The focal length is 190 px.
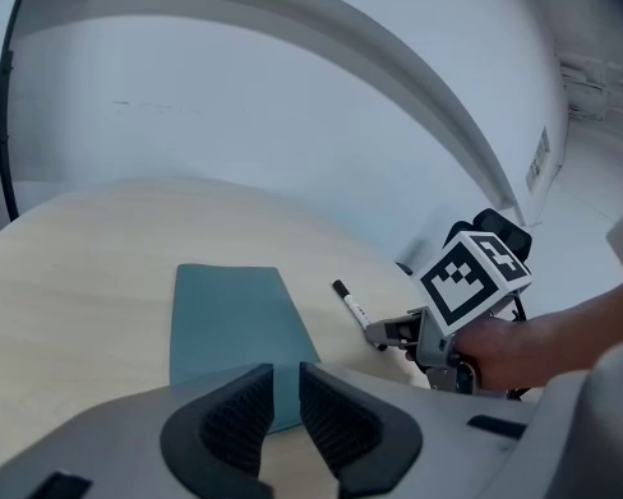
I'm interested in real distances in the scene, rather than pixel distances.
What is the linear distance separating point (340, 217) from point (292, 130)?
0.477 m

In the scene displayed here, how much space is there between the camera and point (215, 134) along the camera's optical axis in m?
0.628

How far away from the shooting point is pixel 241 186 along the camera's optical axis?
0.728m

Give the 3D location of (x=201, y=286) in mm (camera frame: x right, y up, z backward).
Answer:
(-146, -47, -226)

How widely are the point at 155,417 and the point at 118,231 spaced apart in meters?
0.375

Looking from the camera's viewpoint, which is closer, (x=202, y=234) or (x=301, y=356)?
(x=301, y=356)

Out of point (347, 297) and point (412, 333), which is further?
point (347, 297)

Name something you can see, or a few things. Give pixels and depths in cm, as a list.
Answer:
- white marker (351, 308): 31.2 cm
- teal notebook (230, 323): 20.0 cm

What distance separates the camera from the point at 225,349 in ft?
0.562

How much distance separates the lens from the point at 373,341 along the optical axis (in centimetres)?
24.5

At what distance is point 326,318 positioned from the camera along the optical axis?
277 mm

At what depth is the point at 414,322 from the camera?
0.611ft

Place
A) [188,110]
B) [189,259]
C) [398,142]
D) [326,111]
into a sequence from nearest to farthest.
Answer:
[189,259] < [188,110] < [326,111] < [398,142]

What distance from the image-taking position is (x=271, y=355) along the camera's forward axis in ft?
0.616

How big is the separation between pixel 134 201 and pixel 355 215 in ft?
3.108

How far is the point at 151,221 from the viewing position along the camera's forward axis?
0.313 metres

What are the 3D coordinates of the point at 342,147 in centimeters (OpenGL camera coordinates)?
(14.4, 45.5, -82.2)

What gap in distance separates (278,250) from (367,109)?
79.2 centimetres
